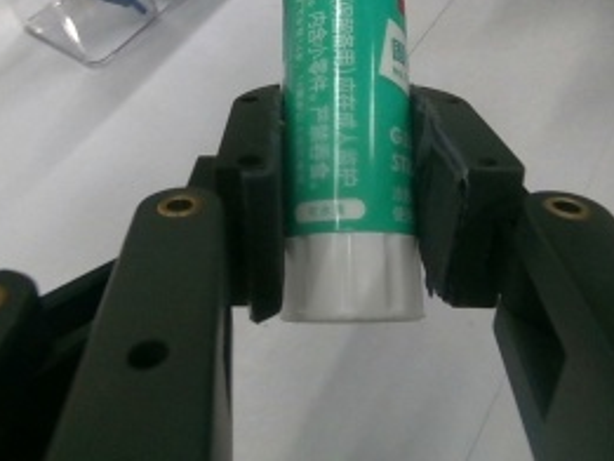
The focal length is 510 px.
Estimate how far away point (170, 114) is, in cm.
22.5
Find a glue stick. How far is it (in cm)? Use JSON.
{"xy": [354, 266], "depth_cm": 8.6}
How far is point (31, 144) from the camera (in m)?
0.219
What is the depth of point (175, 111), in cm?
22.5
